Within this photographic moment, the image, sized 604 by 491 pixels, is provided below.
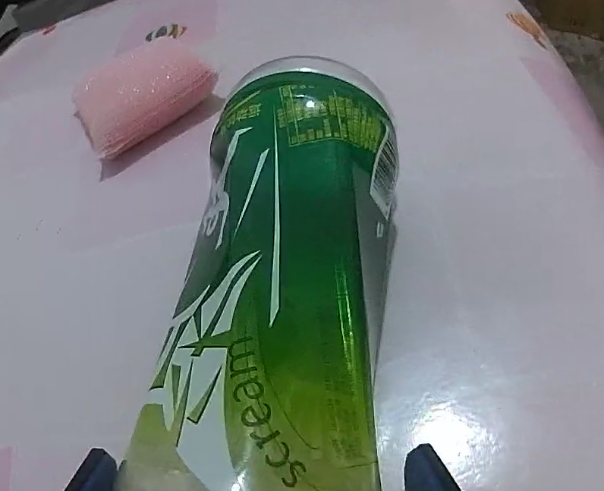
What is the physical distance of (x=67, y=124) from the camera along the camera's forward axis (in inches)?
11.69

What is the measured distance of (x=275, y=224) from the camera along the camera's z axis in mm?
122

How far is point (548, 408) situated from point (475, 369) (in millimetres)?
30

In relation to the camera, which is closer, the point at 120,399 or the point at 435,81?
the point at 120,399

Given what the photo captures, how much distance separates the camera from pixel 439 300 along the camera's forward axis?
16.6 cm

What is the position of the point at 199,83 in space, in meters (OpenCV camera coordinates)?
(-0.056, -0.095, 0.255)

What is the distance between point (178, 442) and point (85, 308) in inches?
4.86

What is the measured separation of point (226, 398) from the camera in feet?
0.323

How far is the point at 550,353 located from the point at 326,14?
0.269m

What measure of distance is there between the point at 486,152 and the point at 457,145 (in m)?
0.014

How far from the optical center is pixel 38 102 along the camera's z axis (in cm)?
33.7

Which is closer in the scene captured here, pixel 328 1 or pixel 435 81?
pixel 435 81

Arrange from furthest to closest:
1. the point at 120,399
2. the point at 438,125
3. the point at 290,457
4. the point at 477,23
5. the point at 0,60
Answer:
the point at 0,60
the point at 477,23
the point at 438,125
the point at 120,399
the point at 290,457

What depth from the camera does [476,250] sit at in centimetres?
17.6

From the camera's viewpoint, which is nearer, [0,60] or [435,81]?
[435,81]

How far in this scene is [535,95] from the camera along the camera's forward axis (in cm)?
22.8

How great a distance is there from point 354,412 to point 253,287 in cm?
3.8

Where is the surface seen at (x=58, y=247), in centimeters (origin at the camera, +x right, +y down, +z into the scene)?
(-12.5, -0.3, 22.2)

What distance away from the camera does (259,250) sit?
0.389ft

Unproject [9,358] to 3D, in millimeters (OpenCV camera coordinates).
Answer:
(-137, 48, 185)

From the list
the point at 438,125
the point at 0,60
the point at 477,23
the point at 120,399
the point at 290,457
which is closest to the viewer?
the point at 290,457

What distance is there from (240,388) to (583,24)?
144.1 centimetres

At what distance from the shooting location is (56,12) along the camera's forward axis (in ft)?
3.085
